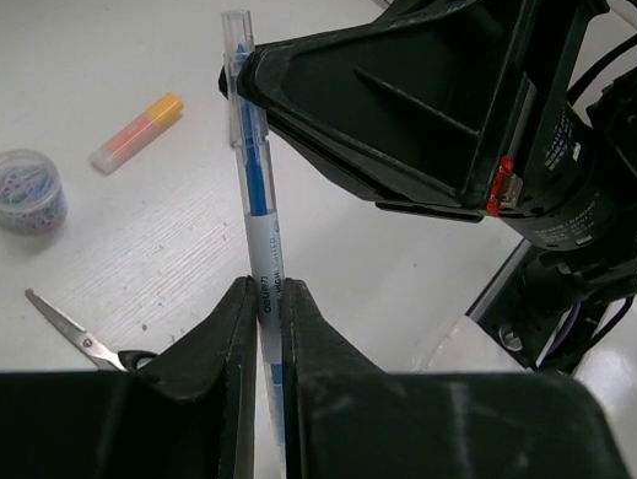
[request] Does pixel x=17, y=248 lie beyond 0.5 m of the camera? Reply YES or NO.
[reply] NO
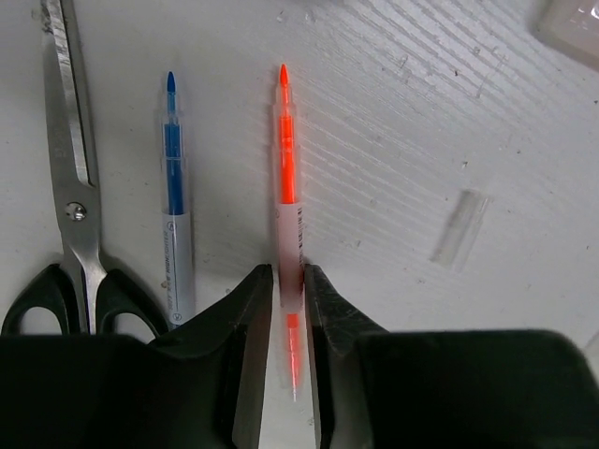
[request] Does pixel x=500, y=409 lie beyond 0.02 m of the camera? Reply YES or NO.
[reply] YES
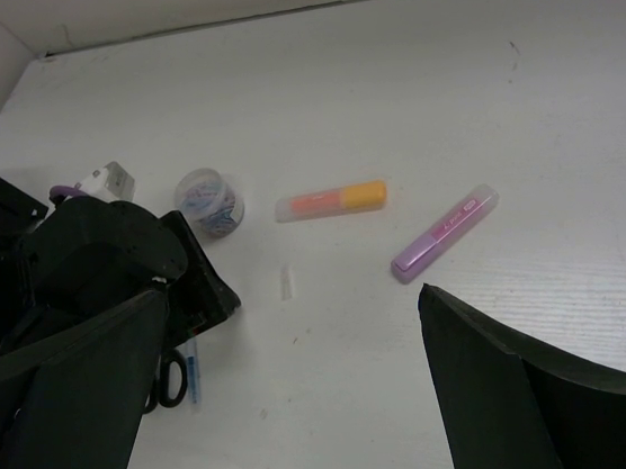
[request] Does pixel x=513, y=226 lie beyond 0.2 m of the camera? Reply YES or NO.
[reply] YES
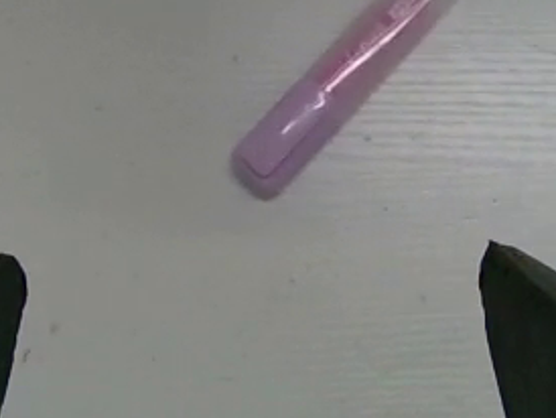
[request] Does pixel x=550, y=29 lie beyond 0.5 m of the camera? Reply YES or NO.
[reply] NO
